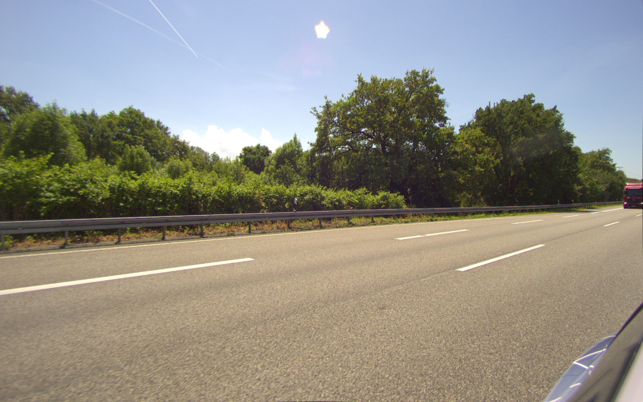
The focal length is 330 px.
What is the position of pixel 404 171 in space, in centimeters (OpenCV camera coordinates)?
(794, -221, 3016)

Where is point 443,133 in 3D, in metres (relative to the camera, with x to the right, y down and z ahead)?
(12.41, -6.03, 32.72)

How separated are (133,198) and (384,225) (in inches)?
438

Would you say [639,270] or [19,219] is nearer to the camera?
[639,270]

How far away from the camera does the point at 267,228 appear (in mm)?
14463

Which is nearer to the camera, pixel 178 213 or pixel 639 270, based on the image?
pixel 639 270

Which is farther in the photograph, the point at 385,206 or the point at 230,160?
the point at 230,160

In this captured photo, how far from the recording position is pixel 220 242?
1033cm

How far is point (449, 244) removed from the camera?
10.2 m

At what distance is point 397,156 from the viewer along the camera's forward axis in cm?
3542

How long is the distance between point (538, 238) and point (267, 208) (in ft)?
37.4

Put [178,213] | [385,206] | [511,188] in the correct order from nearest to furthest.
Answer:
[178,213]
[385,206]
[511,188]

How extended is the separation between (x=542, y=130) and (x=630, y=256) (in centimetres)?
4487

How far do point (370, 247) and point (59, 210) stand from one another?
10402 mm

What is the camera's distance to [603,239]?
11.9 m

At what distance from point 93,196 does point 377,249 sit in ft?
31.1

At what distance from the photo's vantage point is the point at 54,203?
10385 mm

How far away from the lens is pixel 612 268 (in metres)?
6.89

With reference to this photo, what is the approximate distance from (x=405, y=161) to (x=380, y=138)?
26.1ft

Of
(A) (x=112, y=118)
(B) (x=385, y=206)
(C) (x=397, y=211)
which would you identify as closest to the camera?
(C) (x=397, y=211)

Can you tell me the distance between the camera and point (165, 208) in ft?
42.7

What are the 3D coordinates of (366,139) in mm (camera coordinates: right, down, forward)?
(6562, -7374, 43874)

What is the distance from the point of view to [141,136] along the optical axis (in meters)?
75.6
